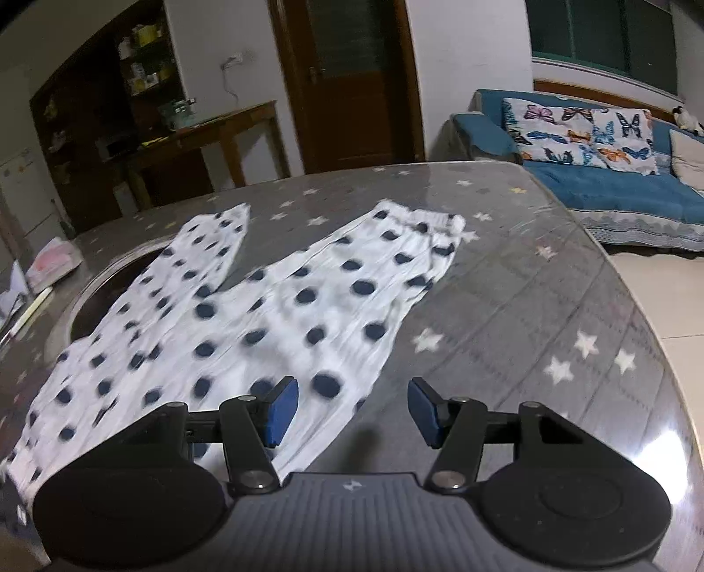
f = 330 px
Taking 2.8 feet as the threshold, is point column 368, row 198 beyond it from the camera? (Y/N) N
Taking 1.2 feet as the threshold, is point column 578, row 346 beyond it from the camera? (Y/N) N
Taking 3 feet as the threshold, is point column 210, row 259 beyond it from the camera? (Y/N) N
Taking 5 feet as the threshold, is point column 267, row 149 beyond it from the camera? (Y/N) Y
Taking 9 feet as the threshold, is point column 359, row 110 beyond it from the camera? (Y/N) N
